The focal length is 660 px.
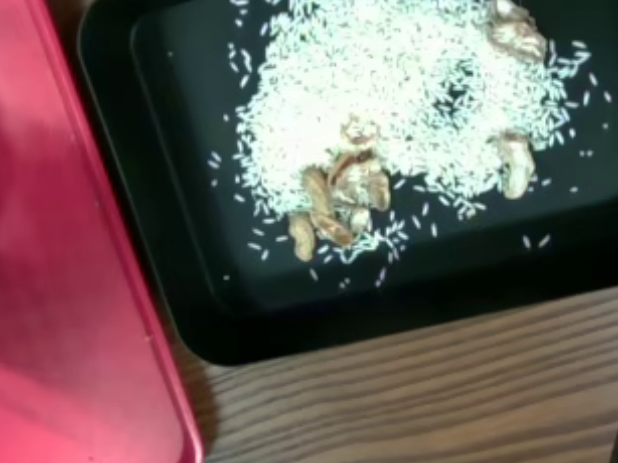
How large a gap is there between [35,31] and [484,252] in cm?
25.3

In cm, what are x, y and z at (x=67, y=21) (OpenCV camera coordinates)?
(-12.1, -10.5, 31.9)

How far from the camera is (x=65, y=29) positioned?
1.051 ft

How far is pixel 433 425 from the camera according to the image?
1.208 ft

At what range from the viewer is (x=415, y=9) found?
0.302 meters

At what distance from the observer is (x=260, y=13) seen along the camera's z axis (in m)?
0.309

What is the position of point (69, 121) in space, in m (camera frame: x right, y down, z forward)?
(-0.124, -0.057, 0.333)

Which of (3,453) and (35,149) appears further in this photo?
(3,453)

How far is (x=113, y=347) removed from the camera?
1.217ft

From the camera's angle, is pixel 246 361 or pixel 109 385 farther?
pixel 109 385

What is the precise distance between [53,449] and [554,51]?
0.357 meters

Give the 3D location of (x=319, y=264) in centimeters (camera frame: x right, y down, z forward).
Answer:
(0.5, 1.7, 34.5)

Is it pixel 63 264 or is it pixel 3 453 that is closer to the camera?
pixel 63 264

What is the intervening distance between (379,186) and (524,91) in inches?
3.22

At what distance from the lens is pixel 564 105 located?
12.17 inches

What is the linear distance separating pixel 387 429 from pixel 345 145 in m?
0.163

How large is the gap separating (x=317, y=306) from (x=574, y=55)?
0.582 feet

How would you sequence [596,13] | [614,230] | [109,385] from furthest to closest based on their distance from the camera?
[109,385] → [614,230] → [596,13]

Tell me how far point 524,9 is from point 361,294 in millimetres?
161

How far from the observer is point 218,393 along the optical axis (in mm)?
375

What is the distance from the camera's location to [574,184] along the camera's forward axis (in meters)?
0.321

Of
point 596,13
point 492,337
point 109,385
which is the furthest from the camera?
point 109,385

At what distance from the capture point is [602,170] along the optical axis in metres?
0.318
